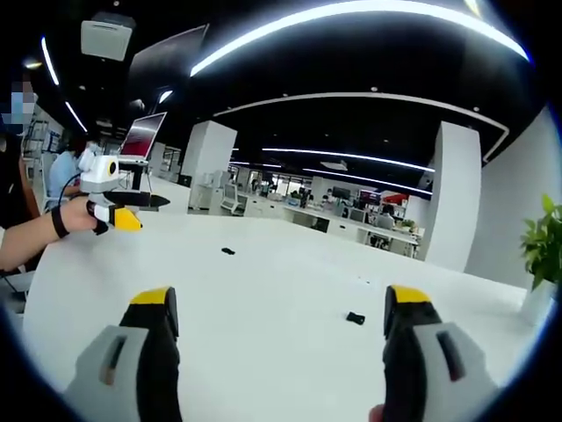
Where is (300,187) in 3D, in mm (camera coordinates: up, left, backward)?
(603, -542, -4931)

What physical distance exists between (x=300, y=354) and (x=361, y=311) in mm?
155

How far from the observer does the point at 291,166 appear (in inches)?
202.08

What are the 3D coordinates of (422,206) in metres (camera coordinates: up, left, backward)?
(0.114, -4.005, -4.096)

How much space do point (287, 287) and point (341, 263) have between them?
0.917ft

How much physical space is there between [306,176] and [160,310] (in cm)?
501.7

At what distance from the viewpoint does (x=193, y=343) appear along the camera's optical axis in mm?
144

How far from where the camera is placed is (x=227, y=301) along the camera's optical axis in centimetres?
24.5

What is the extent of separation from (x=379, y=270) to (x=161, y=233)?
2.202ft

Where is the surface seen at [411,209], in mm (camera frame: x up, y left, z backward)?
(15, -3674, -4270)

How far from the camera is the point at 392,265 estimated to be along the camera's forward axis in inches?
23.53

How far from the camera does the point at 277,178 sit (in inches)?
203.96

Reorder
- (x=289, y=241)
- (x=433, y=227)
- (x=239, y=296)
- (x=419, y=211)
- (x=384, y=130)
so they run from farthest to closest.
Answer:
(x=419, y=211) → (x=384, y=130) → (x=433, y=227) → (x=289, y=241) → (x=239, y=296)

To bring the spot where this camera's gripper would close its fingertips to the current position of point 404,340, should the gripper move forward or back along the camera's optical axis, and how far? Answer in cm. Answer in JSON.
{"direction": "back", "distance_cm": 6.5}

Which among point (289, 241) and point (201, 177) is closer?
point (289, 241)

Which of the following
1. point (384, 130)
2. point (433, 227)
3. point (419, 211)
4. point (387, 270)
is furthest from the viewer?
point (419, 211)

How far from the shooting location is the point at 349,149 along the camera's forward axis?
177.59 inches

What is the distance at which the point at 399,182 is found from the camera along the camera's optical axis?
4.403 meters

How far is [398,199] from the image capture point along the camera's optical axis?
14.810ft

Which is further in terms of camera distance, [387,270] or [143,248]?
[387,270]

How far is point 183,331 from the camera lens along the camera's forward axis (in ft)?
0.508

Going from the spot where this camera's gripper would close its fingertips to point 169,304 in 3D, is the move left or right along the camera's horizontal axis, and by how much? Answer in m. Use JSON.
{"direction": "left", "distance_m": 0.073}

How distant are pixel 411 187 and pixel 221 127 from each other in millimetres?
5704

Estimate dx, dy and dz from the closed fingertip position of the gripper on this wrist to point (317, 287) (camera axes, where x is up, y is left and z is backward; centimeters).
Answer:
(-10.1, -6.3, -21.8)

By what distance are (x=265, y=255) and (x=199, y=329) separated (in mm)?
317

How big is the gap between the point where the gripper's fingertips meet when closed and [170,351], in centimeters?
9.6

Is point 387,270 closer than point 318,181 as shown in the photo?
Yes
